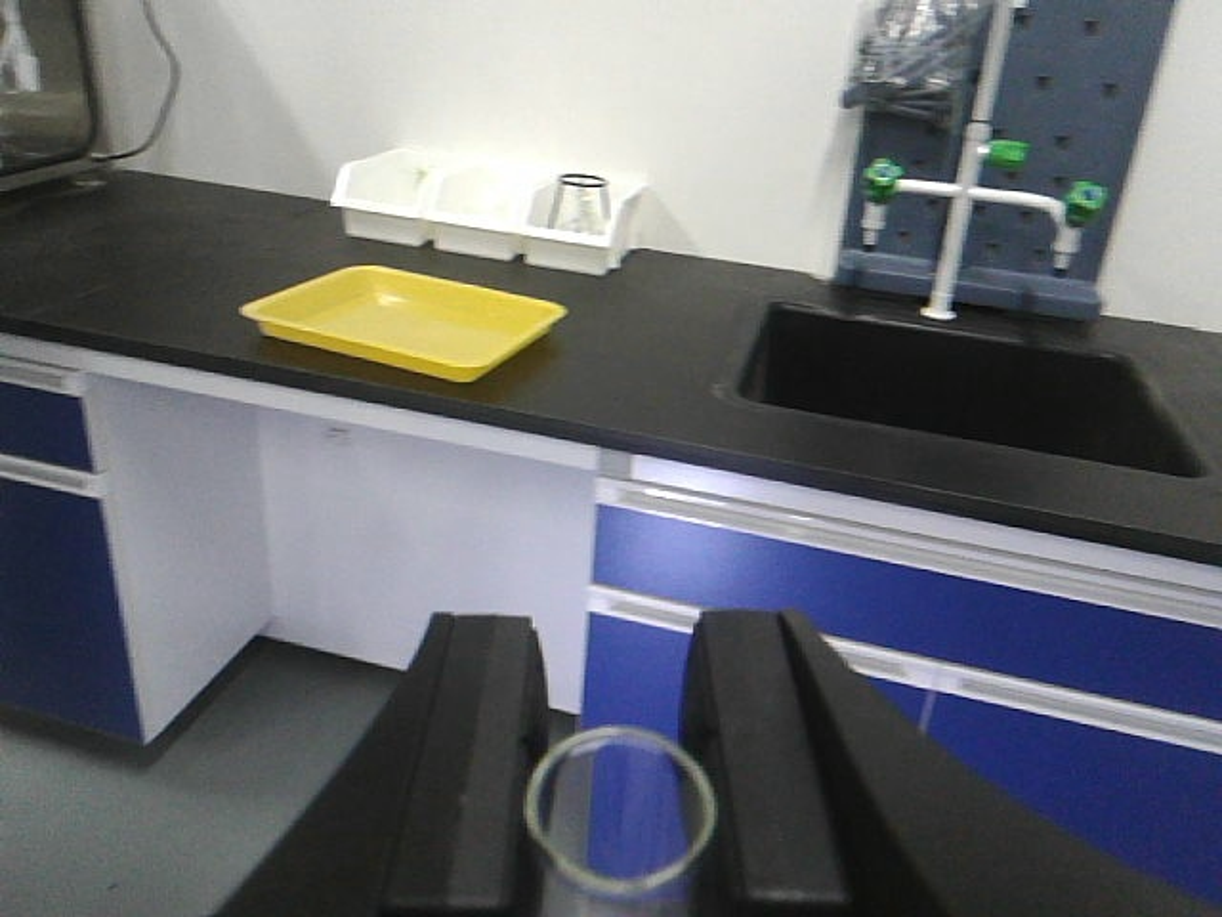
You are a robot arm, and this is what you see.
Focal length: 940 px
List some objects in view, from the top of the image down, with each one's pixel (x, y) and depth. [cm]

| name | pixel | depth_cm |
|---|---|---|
| blue pegboard | [1077, 75] | 139.1 |
| white lab faucet | [884, 180] | 120.5 |
| glass beaker | [581, 203] | 154.3 |
| yellow tray | [447, 329] | 123.0 |
| black sink | [959, 384] | 142.0 |
| glass beaker | [621, 820] | 9.8 |

